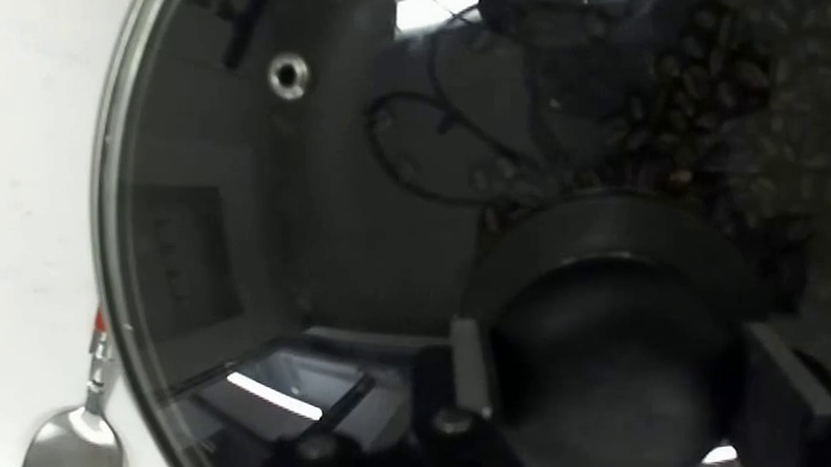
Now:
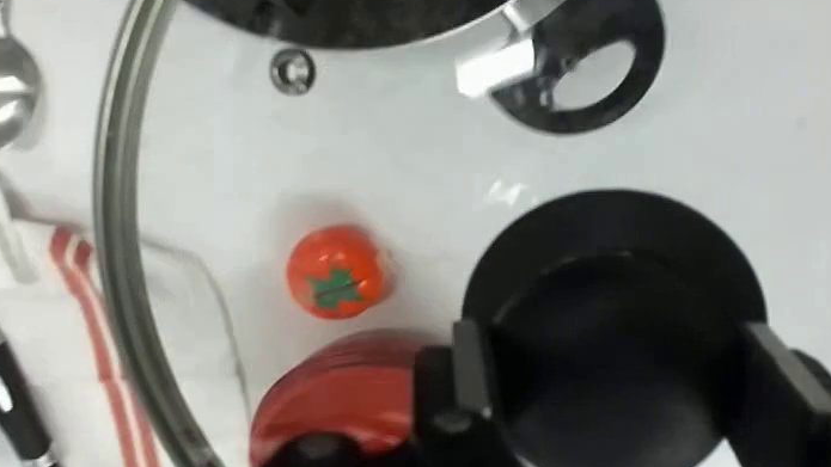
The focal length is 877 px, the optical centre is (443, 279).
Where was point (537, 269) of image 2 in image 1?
moved
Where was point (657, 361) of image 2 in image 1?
moved
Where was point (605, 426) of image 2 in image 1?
moved
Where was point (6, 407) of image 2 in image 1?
out of view
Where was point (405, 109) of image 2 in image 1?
out of view
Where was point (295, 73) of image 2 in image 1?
out of view
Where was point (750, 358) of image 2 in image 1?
on the gripper
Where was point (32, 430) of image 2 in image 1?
out of view
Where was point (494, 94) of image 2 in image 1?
out of view
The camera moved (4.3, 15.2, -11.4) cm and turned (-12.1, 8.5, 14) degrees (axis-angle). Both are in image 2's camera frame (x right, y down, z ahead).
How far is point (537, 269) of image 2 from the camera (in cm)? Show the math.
In image 1: it moved, so can't triangulate
Depth ≈ 16.3 cm
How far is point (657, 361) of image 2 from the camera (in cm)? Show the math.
In image 1: it moved, so can't triangulate
Depth ≈ 15.6 cm
